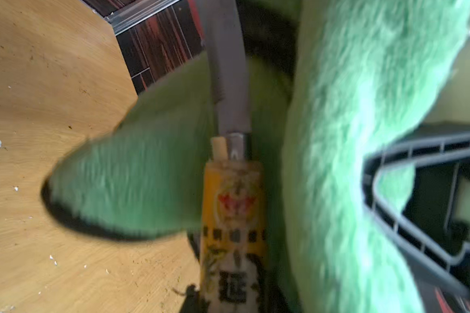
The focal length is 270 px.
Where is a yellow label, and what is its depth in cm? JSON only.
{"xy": [234, 253], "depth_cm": 6.5}
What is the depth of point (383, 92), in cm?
5.9
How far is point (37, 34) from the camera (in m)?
0.381
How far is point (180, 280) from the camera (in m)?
0.490
